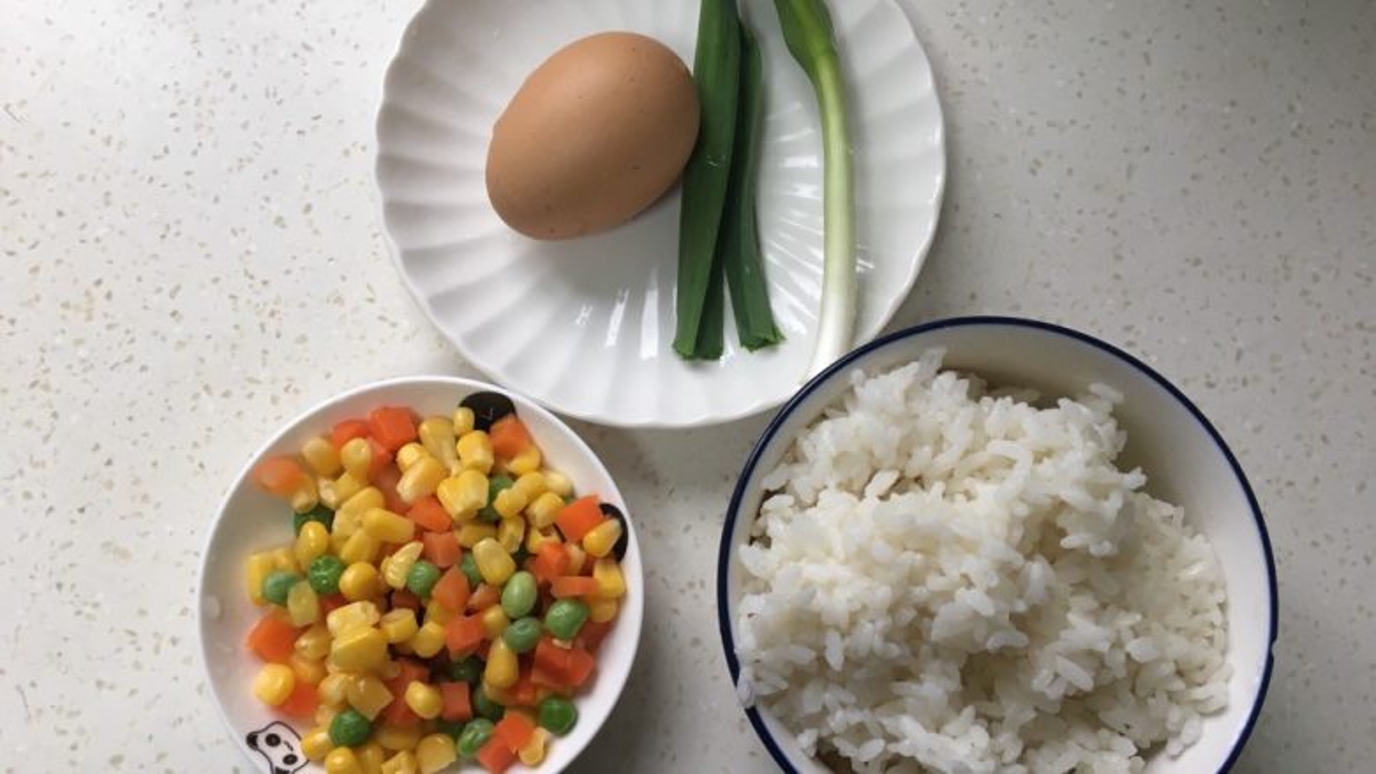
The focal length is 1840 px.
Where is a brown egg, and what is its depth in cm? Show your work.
Location: (591, 136)
Opposite edges: (503, 219), (678, 59)
Apparent size = √((678 − 503)² + (219 − 59)²) = 237 px
True size ≈ 5.6 cm
Depth = focal length × true size / apparent size = 1840 × 5.6 / 237 = 43.5 cm
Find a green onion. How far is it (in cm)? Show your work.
Location: (741, 212)
Opposite edges: (741, 25), (752, 349)
Apparent size = √((752 − 741)² + (349 − 25)²) = 324 px
True size ≈ 8.1 cm
Depth = focal length × true size / apparent size = 1840 × 8.1 / 324 = 46.0 cm
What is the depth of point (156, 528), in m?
0.456
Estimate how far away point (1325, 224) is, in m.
0.470
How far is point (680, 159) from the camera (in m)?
0.448
